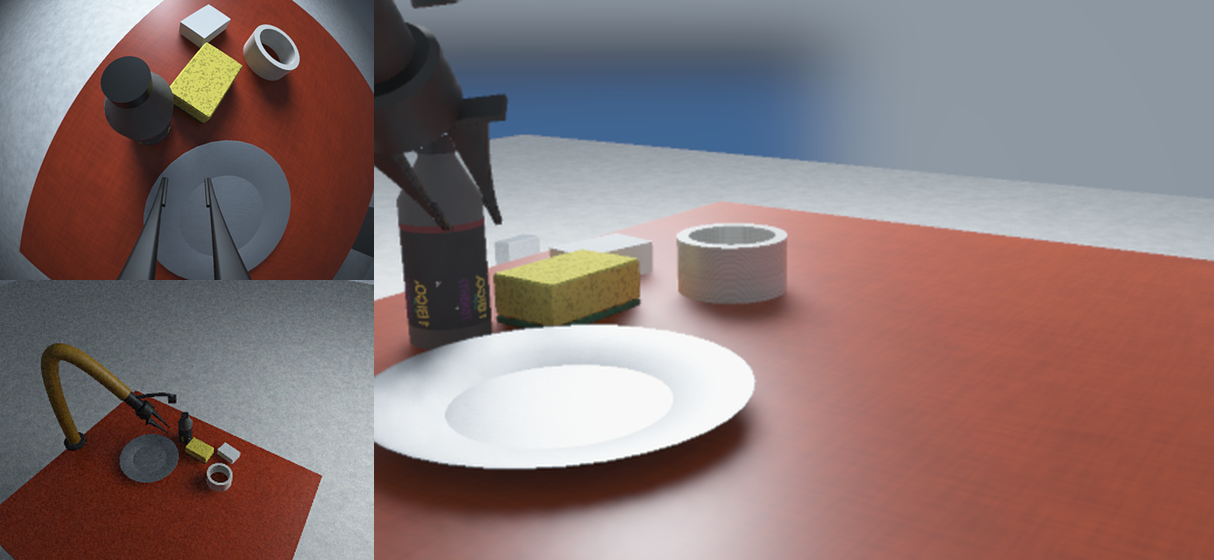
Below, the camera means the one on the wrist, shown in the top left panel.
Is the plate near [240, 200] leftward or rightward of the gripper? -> right
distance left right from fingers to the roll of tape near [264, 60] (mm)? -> right 121 millimetres
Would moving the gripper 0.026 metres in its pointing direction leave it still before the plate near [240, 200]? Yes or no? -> yes
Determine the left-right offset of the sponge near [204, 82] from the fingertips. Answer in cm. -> right 2 centimetres
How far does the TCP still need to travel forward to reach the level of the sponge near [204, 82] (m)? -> ~0.12 metres
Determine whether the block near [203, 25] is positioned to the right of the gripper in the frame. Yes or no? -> yes
